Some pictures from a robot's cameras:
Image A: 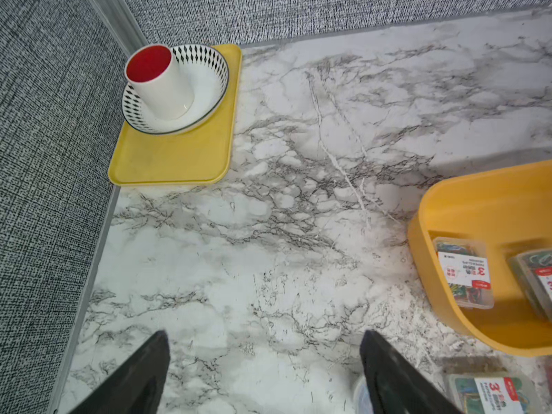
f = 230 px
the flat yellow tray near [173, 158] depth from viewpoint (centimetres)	39.0
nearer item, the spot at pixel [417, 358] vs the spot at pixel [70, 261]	spot at pixel [417, 358]
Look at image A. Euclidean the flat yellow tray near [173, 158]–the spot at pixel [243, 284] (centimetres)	23.5
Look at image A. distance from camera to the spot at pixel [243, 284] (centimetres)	30.8
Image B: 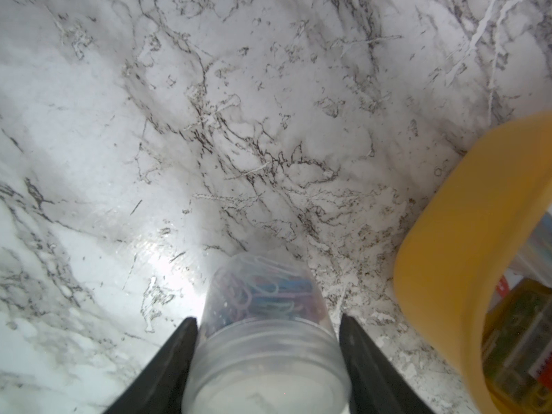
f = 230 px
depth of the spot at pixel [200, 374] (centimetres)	7.0
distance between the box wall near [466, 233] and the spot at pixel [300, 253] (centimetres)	8.4
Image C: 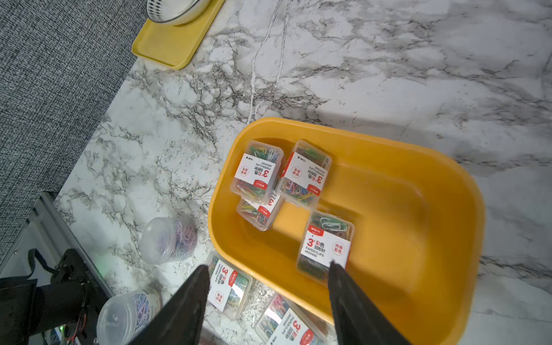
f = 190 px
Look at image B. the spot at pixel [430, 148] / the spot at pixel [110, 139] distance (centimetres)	19.6
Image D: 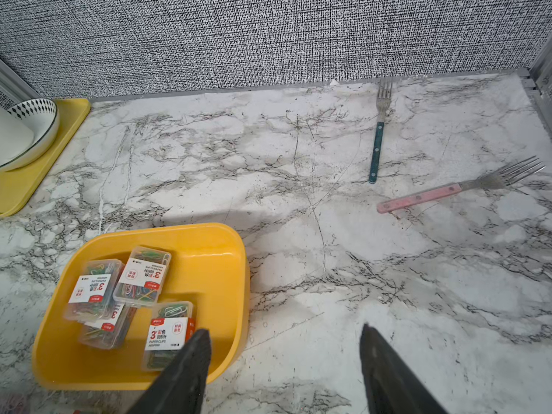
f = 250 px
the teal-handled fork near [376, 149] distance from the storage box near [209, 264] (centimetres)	31.5
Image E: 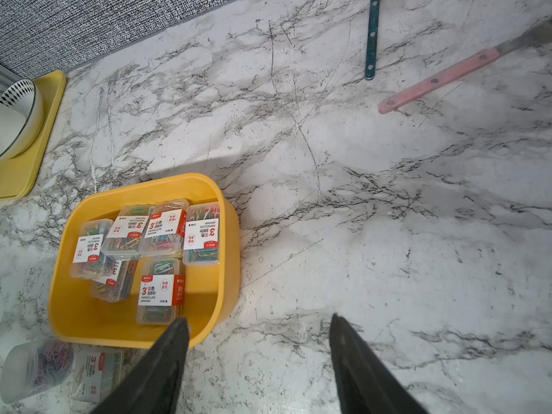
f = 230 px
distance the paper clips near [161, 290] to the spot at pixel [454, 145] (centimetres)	35.6
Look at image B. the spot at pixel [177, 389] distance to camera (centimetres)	7.7
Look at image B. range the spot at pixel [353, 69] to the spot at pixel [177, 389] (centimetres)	17.1
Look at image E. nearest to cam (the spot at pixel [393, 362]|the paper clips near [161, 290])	spot at pixel [393, 362]
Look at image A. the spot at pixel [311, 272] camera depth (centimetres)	30.6
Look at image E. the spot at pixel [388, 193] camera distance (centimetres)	25.8
